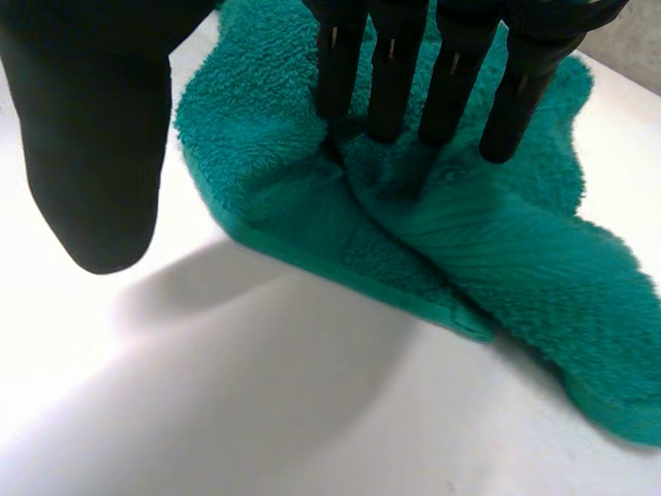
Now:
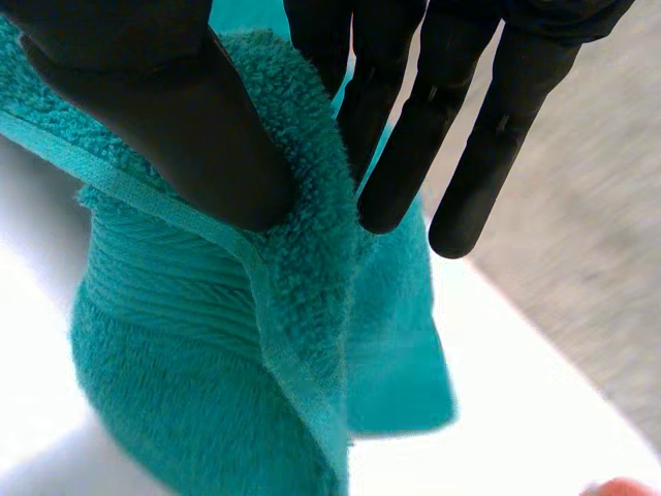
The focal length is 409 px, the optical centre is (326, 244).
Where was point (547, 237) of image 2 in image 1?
out of view
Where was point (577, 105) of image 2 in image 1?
out of view
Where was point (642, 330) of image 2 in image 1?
out of view
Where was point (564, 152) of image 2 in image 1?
out of view
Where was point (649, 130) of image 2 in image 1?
out of view
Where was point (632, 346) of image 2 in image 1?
out of view
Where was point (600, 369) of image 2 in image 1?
out of view
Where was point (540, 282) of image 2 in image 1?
out of view
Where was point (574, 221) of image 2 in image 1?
out of view
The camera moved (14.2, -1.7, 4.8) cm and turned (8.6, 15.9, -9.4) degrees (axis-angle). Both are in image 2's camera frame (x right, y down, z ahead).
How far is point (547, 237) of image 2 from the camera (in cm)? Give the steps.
Match in image 1: out of view, so can't triangulate
Depth by eye ≈ 54.1 cm
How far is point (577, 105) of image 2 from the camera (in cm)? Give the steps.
Match in image 1: out of view, so can't triangulate
Depth by eye ≈ 49.4 cm
